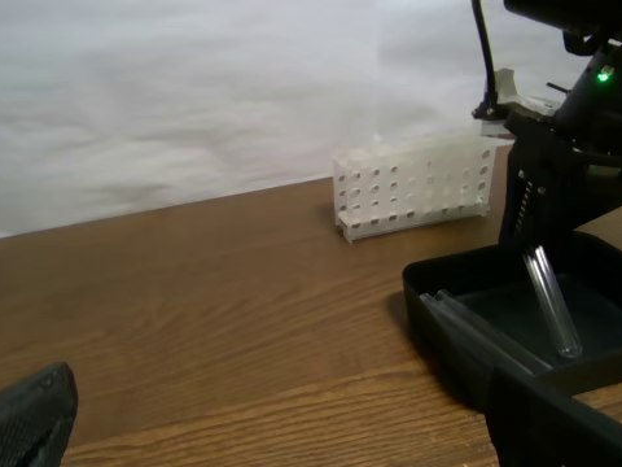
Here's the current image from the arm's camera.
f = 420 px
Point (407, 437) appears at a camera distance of 274 mm.
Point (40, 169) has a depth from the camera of 540 mm.
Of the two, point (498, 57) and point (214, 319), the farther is point (498, 57).
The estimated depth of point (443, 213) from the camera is 517 mm.
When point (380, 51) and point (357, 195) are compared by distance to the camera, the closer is point (357, 195).
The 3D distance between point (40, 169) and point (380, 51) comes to 497 mm.
